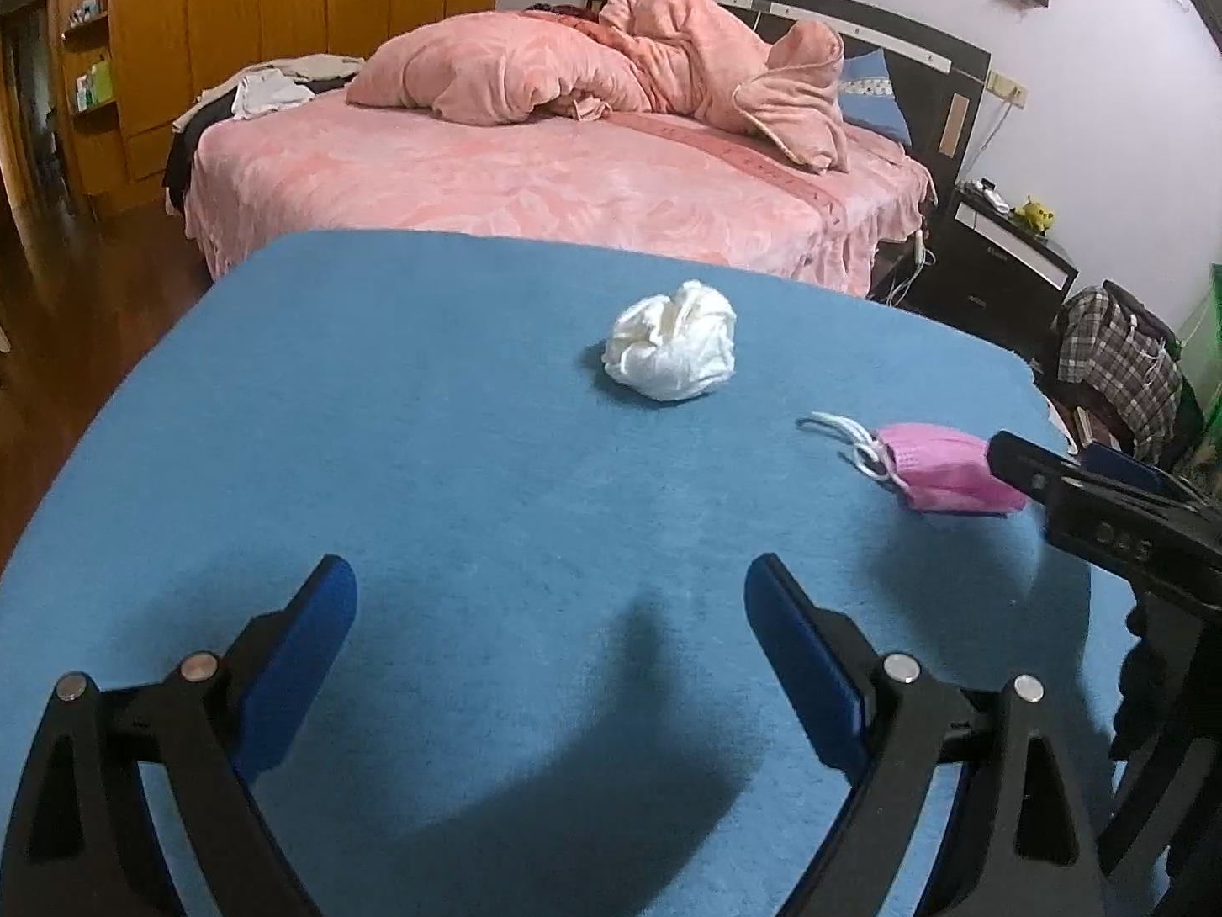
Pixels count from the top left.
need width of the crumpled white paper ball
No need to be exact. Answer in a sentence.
The crumpled white paper ball is approximately 57 millimetres in width.
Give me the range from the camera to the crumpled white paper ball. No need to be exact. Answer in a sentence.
By my estimate, the crumpled white paper ball is 185 millimetres from the camera.
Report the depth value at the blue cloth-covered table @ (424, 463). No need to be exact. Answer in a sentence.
The estimated depth of the blue cloth-covered table from the camera is 182 millimetres.
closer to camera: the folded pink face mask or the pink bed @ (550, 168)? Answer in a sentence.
Comparing the folded pink face mask with the pink bed, the nearer to the camera is the folded pink face mask.
